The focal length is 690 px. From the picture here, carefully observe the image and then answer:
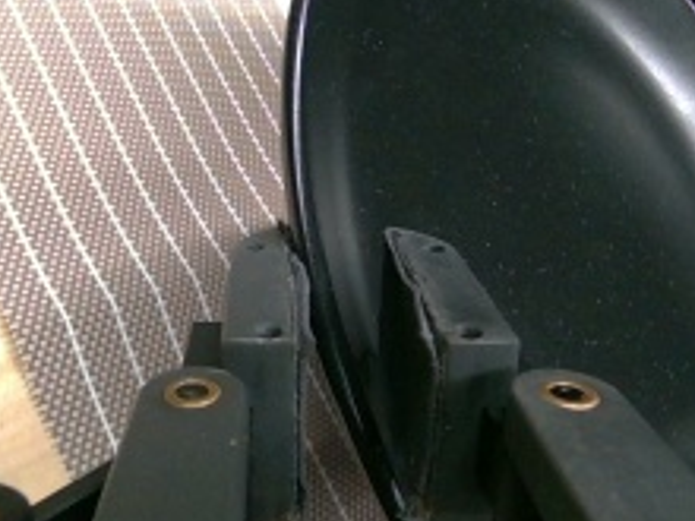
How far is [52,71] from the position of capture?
0.187 m

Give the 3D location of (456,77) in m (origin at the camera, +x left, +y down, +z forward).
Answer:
(-0.028, -0.049, 0.185)

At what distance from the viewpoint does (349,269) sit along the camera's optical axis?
0.362 feet

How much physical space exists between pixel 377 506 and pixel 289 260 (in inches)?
4.69

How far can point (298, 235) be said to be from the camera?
0.100m

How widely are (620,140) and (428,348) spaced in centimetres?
16.2

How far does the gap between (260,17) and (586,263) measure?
6.01 inches

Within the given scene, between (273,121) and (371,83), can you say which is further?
(273,121)

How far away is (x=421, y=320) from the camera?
8.6 centimetres

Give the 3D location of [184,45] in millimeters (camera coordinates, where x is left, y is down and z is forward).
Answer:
(55, -73, 227)

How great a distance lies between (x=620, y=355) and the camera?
0.622ft

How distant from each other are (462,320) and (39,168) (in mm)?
131

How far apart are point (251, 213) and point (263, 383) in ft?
0.456

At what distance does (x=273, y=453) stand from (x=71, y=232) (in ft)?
0.372

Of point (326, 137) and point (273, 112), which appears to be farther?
point (273, 112)

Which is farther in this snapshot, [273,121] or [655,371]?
[273,121]

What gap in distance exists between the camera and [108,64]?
0.661 ft

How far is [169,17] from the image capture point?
22.8 cm

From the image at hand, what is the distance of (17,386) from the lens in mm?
143

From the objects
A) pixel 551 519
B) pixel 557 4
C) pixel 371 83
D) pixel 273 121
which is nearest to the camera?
pixel 551 519

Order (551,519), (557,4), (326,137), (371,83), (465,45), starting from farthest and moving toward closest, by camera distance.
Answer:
(557,4), (465,45), (371,83), (326,137), (551,519)

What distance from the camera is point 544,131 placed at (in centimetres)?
20.2

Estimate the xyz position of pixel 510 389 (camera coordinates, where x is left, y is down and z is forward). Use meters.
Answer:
(-0.017, 0.014, 0.074)
